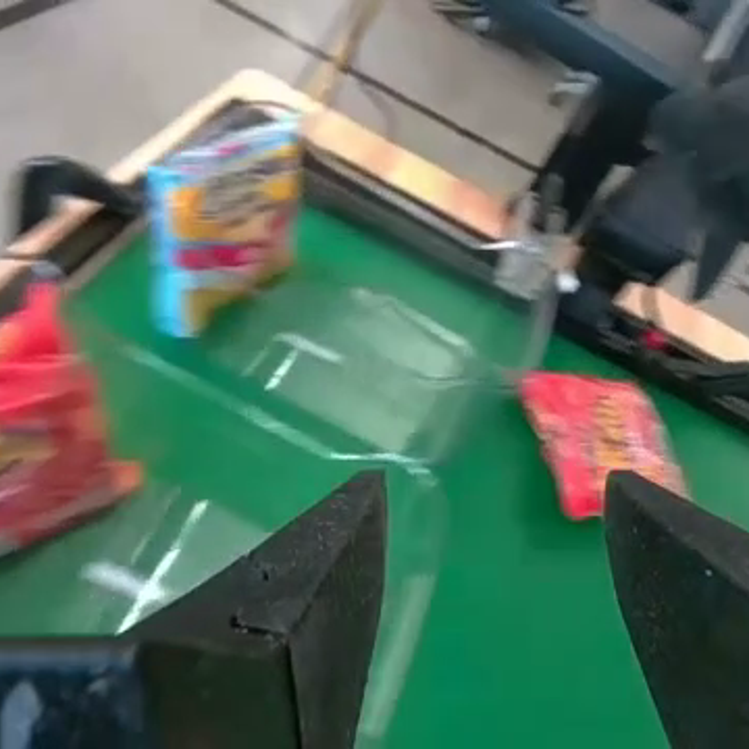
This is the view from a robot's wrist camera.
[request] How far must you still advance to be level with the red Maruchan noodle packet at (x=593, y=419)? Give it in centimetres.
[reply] Around 37.2cm forward.
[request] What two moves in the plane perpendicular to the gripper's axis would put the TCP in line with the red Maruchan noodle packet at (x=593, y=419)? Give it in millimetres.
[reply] Shift 107mm to the right and 145mm down.
